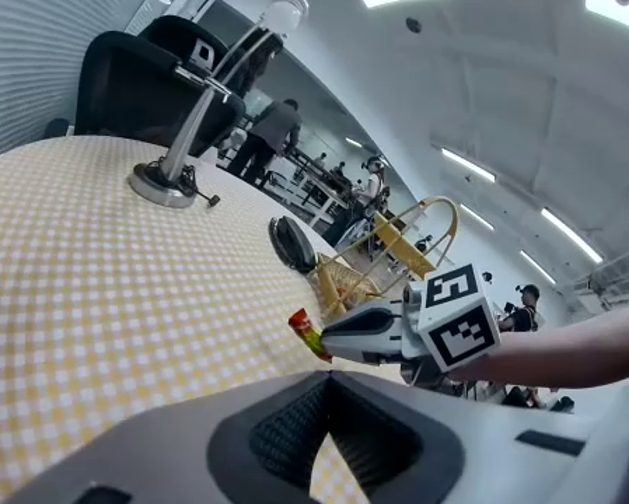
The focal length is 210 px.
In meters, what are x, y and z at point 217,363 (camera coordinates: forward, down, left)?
(0.213, 0.126, 0.113)

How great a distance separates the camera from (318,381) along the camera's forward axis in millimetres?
90

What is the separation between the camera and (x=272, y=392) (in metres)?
0.08

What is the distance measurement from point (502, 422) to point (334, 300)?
0.37 meters

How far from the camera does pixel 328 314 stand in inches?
15.64

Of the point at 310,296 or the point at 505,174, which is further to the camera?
the point at 505,174

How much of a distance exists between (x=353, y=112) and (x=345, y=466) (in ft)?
14.84

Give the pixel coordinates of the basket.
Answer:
(370, 259)

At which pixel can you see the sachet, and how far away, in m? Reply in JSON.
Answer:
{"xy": [303, 332], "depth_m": 0.246}

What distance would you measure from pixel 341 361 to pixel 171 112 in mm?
802

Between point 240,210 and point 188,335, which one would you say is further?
point 240,210

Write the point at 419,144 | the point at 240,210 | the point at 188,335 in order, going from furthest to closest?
the point at 419,144
the point at 240,210
the point at 188,335

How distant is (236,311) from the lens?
29.5cm

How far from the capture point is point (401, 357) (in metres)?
0.20

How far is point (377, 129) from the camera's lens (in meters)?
3.97

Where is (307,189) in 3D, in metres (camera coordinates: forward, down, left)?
(4.096, -1.225, 0.142)

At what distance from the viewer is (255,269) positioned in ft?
1.35

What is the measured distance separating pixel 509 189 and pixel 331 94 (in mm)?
4139

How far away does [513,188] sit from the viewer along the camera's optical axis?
3.38 meters
